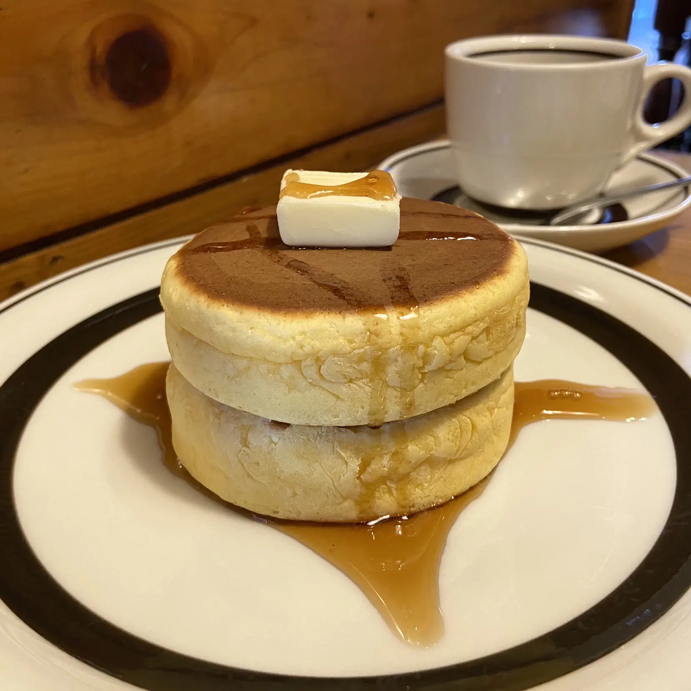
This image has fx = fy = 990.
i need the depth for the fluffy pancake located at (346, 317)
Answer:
271 mm
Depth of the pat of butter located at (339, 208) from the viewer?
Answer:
299 mm
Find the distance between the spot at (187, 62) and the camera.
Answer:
428 mm
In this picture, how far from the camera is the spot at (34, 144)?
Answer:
381 mm
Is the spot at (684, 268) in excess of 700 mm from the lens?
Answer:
no
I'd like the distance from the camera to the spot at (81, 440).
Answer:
315 mm
